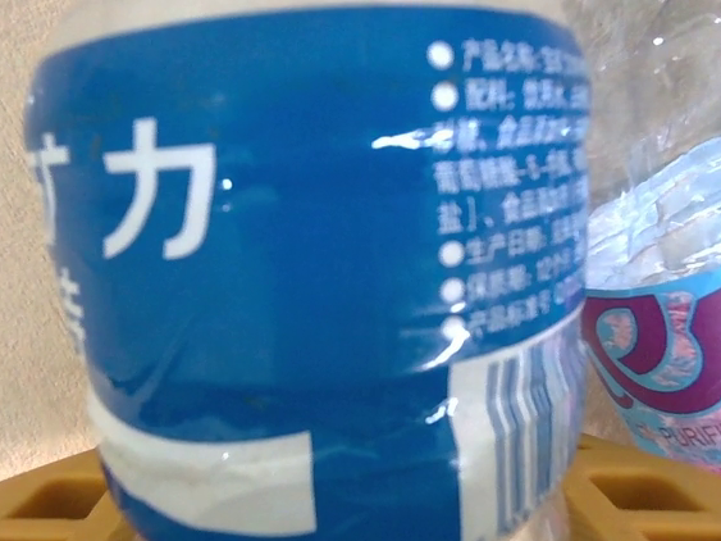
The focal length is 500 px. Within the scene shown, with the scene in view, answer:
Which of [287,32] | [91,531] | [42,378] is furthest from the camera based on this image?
[42,378]

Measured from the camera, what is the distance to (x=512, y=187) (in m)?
0.043

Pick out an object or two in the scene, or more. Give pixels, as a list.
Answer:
- clear blue-labelled plastic bottle (314, 251)

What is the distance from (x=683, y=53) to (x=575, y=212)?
74 millimetres

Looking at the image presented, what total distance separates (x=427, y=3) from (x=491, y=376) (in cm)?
3.1

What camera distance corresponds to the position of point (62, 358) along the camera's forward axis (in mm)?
97

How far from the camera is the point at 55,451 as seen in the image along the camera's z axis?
10.1 cm

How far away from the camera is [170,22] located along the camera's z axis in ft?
0.117

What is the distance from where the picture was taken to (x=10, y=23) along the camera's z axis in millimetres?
83

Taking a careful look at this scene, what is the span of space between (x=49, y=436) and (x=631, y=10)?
0.144 m

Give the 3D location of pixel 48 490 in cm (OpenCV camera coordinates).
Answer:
(-4.4, 3.1, 6.9)

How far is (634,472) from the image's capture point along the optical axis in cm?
7.2

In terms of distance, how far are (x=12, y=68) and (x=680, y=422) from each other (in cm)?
12.3

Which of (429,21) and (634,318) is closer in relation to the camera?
(429,21)

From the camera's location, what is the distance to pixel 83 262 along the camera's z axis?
4.1cm

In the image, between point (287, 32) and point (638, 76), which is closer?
point (287, 32)

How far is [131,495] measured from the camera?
0.048m

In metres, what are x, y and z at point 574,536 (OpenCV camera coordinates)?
(0.028, 0.035, 0.066)
